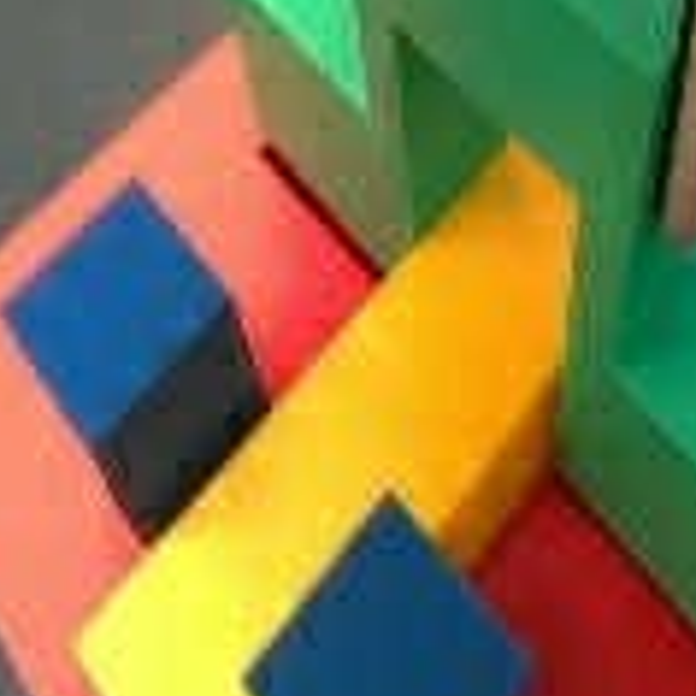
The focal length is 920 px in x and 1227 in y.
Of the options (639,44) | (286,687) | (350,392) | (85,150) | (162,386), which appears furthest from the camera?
(85,150)

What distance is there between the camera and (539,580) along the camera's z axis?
191 mm

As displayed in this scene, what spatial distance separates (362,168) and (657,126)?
0.304 feet

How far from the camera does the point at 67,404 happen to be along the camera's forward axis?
0.526ft

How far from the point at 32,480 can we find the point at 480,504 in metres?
0.10

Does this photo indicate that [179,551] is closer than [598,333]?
No

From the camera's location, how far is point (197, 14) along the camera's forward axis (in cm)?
34.6

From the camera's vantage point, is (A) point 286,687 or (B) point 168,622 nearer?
(A) point 286,687

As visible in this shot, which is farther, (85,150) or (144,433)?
(85,150)

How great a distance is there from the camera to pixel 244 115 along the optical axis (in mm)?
253

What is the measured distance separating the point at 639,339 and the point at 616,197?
0.04 meters

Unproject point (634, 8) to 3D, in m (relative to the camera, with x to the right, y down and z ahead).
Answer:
(0.037, -0.033, 0.114)

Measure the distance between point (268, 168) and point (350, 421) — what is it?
8.2cm

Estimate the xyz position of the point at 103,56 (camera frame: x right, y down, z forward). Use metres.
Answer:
(-0.088, -0.081, 0.346)

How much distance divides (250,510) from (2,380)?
87 mm

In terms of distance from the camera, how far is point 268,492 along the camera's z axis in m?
0.18

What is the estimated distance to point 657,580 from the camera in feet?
0.59

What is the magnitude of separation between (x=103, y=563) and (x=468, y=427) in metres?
0.09

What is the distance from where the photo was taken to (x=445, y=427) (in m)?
0.18

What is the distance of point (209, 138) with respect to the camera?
9.90 inches

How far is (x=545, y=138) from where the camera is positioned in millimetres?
138

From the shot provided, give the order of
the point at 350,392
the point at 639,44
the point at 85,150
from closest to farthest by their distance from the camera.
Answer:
the point at 639,44, the point at 350,392, the point at 85,150

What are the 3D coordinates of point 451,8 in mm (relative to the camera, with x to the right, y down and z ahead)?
(16, -40, 142)
